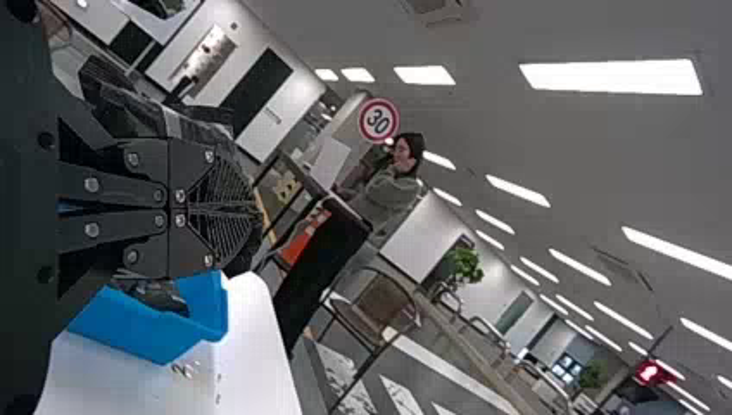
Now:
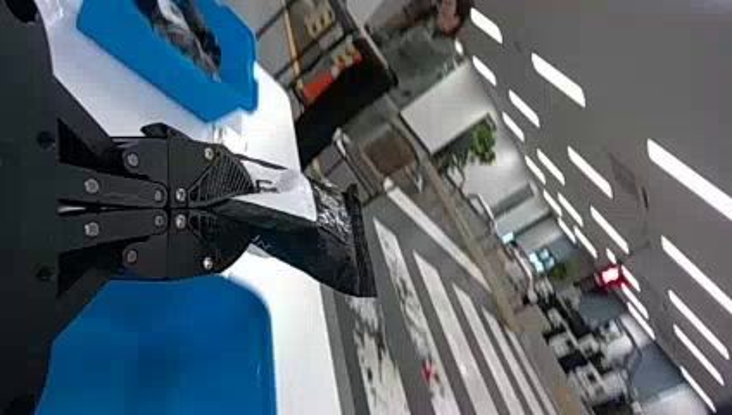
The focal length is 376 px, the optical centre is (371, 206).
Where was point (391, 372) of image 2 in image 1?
out of view
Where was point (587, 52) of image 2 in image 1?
[535, 163]
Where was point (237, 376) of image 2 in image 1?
out of view
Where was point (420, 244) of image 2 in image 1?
[435, 389]
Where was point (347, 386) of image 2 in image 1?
out of view
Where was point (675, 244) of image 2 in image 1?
[698, 323]
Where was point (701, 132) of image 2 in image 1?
[667, 208]
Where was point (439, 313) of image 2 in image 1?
out of view
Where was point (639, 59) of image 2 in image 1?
[583, 159]
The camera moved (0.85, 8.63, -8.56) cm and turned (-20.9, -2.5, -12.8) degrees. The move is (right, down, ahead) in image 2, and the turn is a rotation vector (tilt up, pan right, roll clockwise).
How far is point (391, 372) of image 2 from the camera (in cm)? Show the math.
Same point in image 1: out of view, so can't triangulate
Depth by eye ≈ 215.6 cm
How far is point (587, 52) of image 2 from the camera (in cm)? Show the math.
Same point in image 1: (535, 163)
Lens distortion: small
Corrected for the turn = (535, 163) rotated by (20.9, 2.5, 12.8) degrees = (595, 56)
Disparity in x = 595 - 587 = 8 px, too small to triangulate
Depth by eye ≈ 380.5 cm
